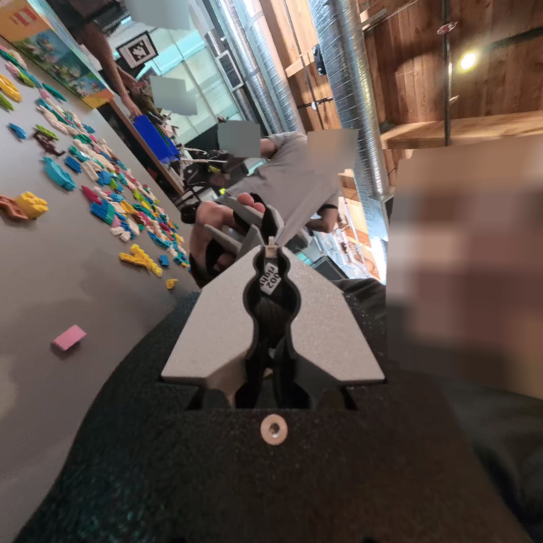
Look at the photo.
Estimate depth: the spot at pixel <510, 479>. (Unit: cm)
Somewhere near 19.2 centimetres.

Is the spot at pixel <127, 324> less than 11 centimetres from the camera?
no

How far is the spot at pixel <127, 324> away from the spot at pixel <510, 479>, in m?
Straight line: 0.346 metres.

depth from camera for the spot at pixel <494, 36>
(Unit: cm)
It's roughly 188.0 centimetres from the lens.

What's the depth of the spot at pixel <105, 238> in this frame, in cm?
The spot at pixel <105, 238> sits about 23.7 centimetres away.

